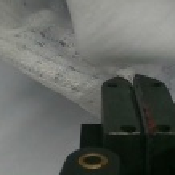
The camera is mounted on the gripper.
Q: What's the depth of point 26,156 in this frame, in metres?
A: Point 26,156 sits about 0.130 metres away.
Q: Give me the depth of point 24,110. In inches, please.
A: Somewhere near 5.3 inches.
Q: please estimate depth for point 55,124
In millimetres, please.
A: Its depth is about 134 millimetres.
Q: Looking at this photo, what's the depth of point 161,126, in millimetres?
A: Estimated at 77 millimetres.
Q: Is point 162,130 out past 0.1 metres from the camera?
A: No
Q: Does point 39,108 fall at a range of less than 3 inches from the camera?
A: No
